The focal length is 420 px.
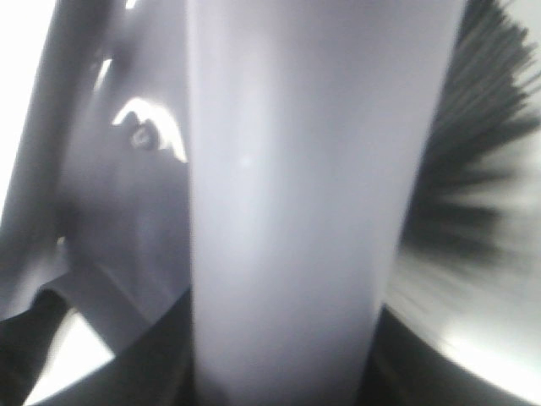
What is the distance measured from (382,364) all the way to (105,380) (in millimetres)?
46

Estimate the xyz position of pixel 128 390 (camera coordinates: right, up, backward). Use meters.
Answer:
(-0.021, -0.030, -0.063)

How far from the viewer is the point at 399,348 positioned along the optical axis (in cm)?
7.8

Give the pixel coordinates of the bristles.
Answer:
(473,151)

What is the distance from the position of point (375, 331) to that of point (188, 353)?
0.120ft

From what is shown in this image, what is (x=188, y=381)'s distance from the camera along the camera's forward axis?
0.249 ft

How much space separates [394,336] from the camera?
8.3 centimetres

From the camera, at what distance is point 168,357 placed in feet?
0.242

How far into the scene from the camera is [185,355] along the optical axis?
7.5cm

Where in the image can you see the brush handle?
(287, 211)

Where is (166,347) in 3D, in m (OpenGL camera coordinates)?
(-0.019, -0.029, -0.077)

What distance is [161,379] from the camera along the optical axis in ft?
0.218

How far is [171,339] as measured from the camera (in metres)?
0.080

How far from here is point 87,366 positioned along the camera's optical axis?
193 millimetres
